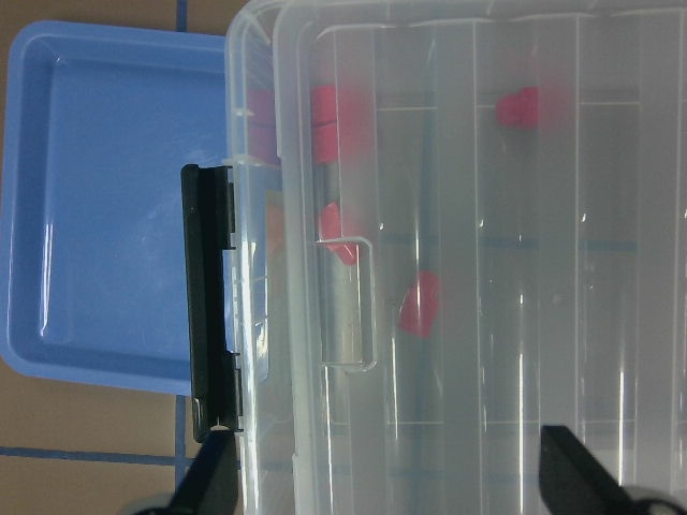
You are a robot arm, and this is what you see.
Input: You're looking through the wrist camera. How would you move to aim straight at the blue tray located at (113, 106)? [centimeters] Roughly is fine. Reply in plain English.
Output: In the wrist camera view, aligning the jaws with the blue tray takes a move of 24 cm to the left and 17 cm up.
Input: Tell me how much farther the gripper must advance to line up with the blue tray. [centimeters] Roughly is fine. Reply in plain English.
Output: Along where the gripper points, the separation between its tips and the blue tray is 33 cm.
